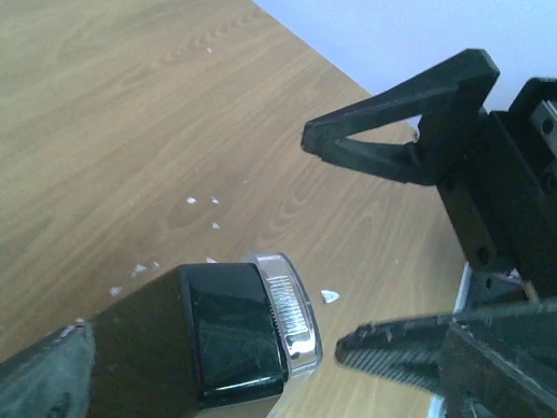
Prompt: From where this photo was taken, how far away is the surface at (552, 354)?
Response: 0.106 metres or so.

Prompt: What's the distance to the surface at (21, 370) from the camera position?
Response: 0.072 metres or so.

Prompt: does the surface at (179, 168) exceed 0.86 metres in distance from the camera
Answer yes or no.
Response: No.

Prompt: The surface at (395, 151): less than 0.32 metres from camera? Answer yes or no.
Response: Yes.

Prompt: Please verify whether the lens is less than 0.2 metres from the surface at (267, 154). Answer yes or no.
Response: No.

Prompt: How far off is the surface at (203, 141) from whoever took this picture?
Response: 0.414 metres or so.

Prompt: I need the actual distance from the surface at (267, 154) to the surface at (21, 370), not the on-screen one.
Response: approx 0.384 metres

